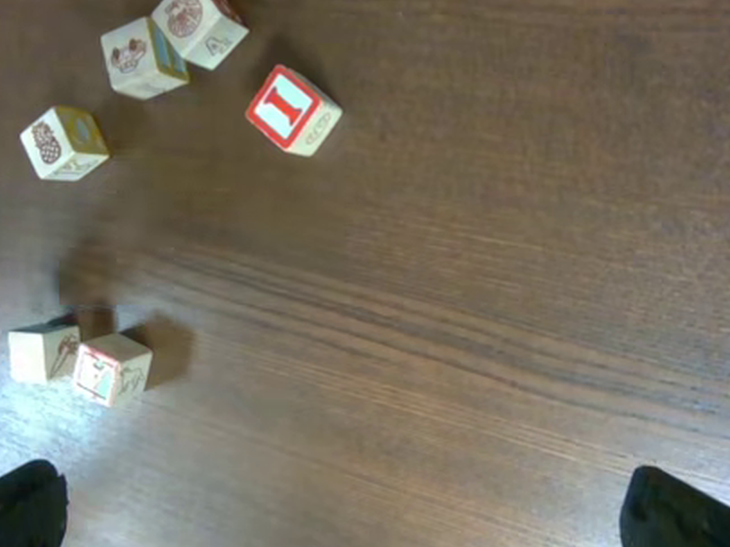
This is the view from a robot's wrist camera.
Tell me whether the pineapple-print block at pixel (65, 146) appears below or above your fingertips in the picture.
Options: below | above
above
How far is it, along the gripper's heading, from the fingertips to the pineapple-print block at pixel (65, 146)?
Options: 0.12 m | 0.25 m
0.25 m
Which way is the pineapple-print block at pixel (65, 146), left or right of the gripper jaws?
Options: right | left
left
